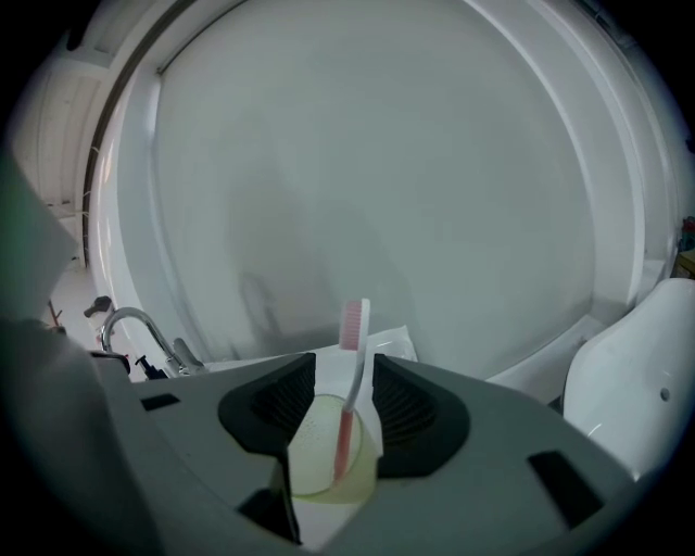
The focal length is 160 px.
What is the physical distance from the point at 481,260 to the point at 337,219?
0.326 m

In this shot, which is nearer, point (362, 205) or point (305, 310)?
point (362, 205)

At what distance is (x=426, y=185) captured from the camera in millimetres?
285

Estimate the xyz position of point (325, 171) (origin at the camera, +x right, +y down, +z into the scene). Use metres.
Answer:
(-0.048, -0.218, 0.307)

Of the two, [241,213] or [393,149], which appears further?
[241,213]

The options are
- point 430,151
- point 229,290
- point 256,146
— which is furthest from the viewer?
point 229,290

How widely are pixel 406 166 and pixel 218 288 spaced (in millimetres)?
591

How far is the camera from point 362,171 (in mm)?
297

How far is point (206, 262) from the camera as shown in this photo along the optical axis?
41.2 centimetres

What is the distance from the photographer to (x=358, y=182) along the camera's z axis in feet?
0.997

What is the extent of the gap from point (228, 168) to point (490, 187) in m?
0.632

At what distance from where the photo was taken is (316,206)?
0.328 metres

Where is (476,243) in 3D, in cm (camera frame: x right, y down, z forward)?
(27.3, -6.7, 29.5)

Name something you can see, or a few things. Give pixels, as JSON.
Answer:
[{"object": "toothbrush", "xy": [356, 380]}]

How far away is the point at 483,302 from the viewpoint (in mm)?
319

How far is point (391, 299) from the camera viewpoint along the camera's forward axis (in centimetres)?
35.1

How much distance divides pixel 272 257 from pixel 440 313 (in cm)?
41.5

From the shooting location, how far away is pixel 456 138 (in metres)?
0.246
